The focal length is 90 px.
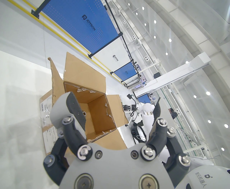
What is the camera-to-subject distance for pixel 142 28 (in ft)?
24.133

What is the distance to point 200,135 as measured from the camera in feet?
19.938

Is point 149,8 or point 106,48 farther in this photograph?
point 149,8

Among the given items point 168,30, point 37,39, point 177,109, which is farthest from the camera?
point 177,109

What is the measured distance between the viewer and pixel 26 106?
302 mm

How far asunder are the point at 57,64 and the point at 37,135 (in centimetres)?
137.8

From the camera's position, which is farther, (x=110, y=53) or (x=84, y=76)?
(x=110, y=53)

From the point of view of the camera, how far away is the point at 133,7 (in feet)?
23.670

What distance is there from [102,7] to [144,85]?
18.215 ft

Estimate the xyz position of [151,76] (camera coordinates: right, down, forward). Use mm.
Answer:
(2700, -1391, 6791)

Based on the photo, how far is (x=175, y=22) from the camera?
5.349m

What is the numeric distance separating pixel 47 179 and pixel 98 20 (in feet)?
7.902

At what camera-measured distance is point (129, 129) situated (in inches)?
109.98

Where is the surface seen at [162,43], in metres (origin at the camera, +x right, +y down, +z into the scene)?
(3.702, -4.200, 6.775)

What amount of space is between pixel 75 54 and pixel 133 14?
8691 mm

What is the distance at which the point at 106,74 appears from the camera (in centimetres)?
342.4

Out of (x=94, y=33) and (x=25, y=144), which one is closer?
(x=25, y=144)

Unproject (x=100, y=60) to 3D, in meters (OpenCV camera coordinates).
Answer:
(-0.570, -1.157, 2.846)

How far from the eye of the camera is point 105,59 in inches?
115.04

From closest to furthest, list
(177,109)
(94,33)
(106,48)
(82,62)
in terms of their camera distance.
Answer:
(82,62) < (94,33) < (106,48) < (177,109)

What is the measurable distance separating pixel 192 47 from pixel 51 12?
7272 mm

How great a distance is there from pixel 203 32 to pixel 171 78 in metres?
3.301

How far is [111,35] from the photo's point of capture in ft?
7.135
